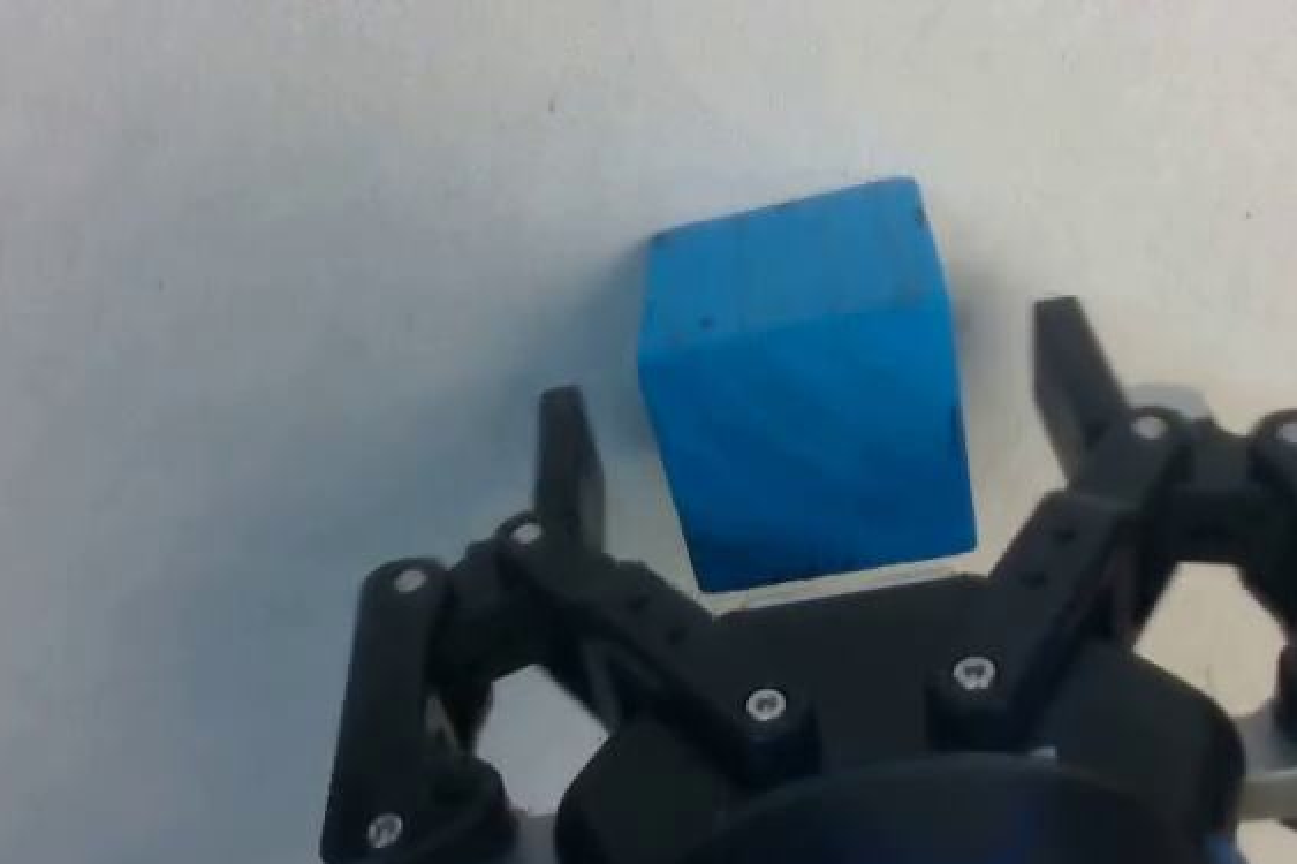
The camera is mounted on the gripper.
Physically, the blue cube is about 7 cm in length.
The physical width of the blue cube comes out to 5 cm.
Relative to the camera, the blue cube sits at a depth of 22 cm.
